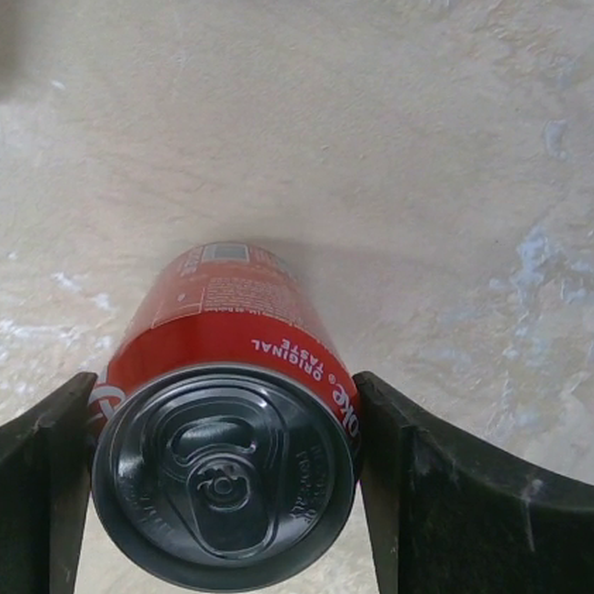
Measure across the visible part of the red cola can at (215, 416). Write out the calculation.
Real size: about 5.7 cm
Edges: (94, 420), (356, 413)
Apparent size = sqrt((356 - 94)^2 + (420 - 413)^2) = 262 px
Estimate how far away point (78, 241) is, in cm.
22.2
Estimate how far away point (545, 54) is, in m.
0.195
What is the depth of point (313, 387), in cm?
11.2
